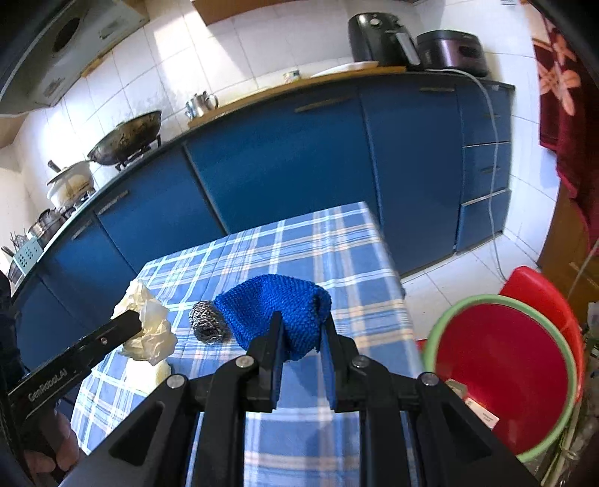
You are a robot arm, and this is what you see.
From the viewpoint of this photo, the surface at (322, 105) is 48.2 centimeters away.
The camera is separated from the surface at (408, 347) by 18.7 centimeters.
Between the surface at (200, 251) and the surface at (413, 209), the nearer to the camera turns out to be the surface at (200, 251).
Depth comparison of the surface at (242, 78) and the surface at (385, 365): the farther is the surface at (242, 78).
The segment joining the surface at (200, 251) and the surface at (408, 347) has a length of 42.3 centimeters.
